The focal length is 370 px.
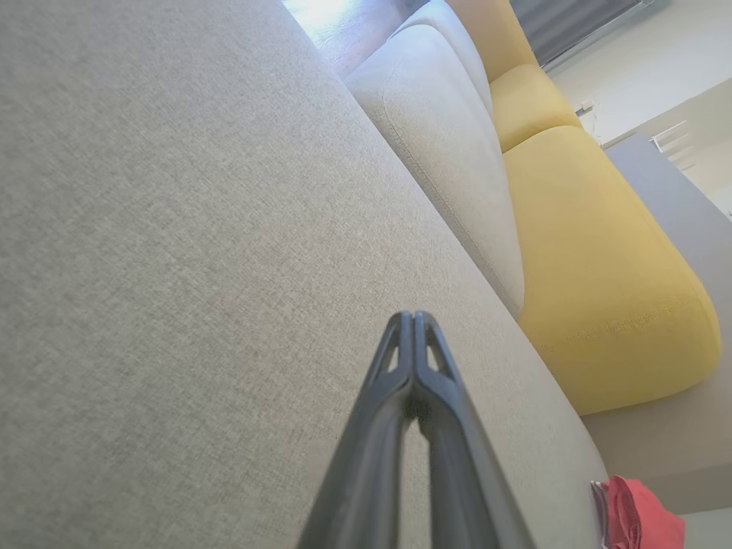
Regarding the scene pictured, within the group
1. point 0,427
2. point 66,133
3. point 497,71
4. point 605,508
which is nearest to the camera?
point 0,427

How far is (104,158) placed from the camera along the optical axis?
16.7 cm

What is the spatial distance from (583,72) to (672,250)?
242.4 centimetres

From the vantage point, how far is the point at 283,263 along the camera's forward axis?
215 millimetres

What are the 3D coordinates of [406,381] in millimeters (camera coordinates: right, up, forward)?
(8, -22, 76)

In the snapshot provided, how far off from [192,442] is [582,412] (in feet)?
3.20

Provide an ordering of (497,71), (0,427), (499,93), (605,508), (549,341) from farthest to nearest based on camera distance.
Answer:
1. (497,71)
2. (499,93)
3. (549,341)
4. (605,508)
5. (0,427)

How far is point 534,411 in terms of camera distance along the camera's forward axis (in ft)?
1.33

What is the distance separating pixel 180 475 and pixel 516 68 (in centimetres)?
298.6

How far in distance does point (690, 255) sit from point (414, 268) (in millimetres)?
1133

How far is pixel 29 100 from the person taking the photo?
15.4cm

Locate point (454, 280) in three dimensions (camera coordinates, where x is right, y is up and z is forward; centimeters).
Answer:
(9.4, -0.7, 39.1)

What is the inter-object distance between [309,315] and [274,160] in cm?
10.4

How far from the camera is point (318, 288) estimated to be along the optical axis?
8.92 inches

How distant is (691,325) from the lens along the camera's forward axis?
2.153ft

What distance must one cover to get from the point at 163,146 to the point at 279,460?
158 mm

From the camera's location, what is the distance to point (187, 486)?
14.3 centimetres

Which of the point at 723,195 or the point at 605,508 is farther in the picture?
the point at 723,195

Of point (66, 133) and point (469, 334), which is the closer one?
point (66, 133)

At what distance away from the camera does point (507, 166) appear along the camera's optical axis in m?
1.51

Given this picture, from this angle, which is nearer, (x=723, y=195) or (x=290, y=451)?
(x=290, y=451)

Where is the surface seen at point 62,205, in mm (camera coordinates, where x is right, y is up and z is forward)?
(-112, 25, 148)

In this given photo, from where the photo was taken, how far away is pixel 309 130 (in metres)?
0.29
